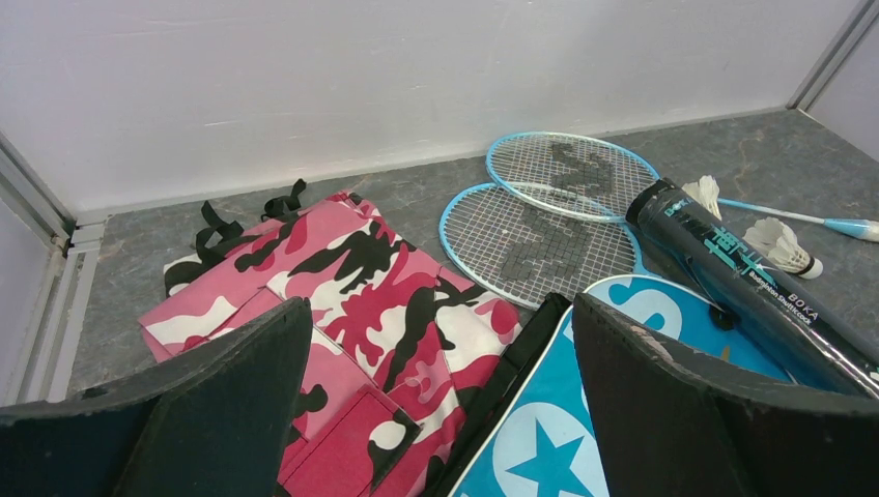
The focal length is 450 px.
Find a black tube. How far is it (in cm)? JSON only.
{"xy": [825, 354], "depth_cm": 38.7}
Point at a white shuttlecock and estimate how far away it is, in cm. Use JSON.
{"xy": [703, 191], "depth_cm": 54.4}
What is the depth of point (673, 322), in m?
0.454
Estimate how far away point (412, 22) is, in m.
0.515
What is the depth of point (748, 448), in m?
0.062
